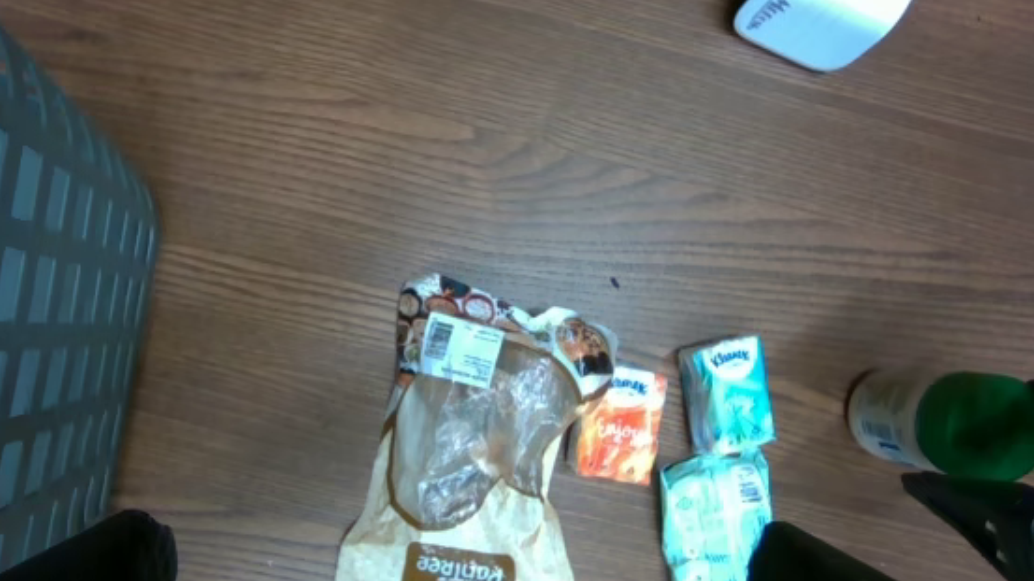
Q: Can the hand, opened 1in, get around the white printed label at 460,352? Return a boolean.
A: False
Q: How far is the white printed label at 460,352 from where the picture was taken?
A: 14.8in
